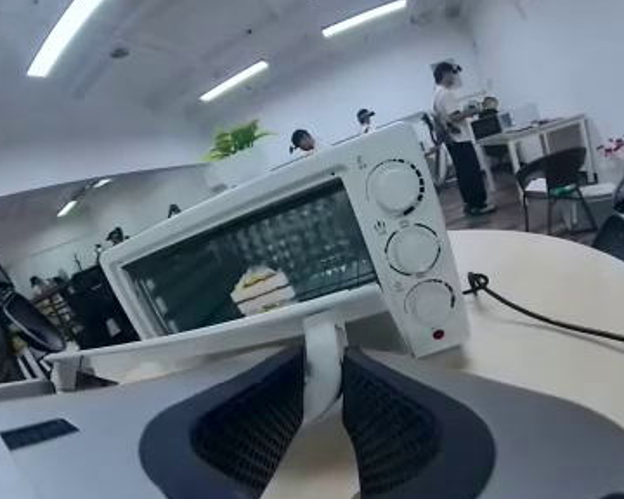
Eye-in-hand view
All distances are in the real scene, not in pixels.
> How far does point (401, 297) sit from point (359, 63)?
Roughly 15.5 feet in a straight line.
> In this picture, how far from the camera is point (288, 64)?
About 12.9 feet.
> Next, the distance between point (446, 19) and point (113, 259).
Just about 17.6 feet.
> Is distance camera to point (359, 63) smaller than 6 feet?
No
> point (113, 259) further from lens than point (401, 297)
Yes
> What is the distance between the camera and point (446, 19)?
Roughly 10.2 feet from the viewpoint.
